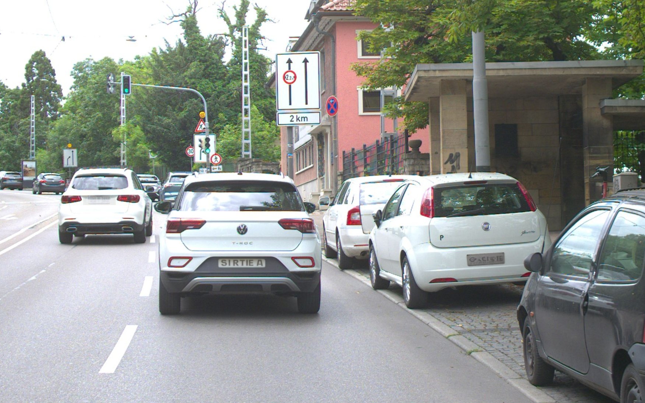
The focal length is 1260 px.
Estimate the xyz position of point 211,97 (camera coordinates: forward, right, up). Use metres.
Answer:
(74.72, -6.60, 6.11)

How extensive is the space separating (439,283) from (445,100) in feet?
48.3

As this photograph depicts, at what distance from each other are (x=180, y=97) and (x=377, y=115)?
36.7 metres

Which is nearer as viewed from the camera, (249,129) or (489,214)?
(489,214)

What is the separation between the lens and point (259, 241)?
1267cm

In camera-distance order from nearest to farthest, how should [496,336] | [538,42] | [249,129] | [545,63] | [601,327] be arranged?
[601,327]
[496,336]
[538,42]
[545,63]
[249,129]

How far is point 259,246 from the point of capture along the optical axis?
499 inches

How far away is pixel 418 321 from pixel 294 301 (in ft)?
4.52

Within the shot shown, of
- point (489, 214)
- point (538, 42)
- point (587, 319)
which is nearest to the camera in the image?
point (587, 319)

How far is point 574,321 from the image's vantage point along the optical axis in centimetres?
811

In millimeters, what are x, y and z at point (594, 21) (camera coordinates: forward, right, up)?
(31762, 6841, 4500)

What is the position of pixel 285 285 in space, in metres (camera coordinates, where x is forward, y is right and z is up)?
(12.61, -0.37, -0.84)

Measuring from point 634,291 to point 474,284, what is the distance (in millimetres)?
6731

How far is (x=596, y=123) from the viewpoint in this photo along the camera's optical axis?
25227mm

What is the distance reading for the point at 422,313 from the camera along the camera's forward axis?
46.1ft

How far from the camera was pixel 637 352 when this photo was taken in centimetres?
662

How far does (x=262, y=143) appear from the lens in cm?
6612

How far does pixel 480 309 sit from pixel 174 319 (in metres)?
3.50

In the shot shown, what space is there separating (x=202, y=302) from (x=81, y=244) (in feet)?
46.8

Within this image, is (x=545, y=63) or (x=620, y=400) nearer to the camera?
(x=620, y=400)

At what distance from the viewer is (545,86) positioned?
26003 millimetres

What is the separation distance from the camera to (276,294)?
41.6 feet

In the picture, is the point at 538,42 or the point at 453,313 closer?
the point at 453,313
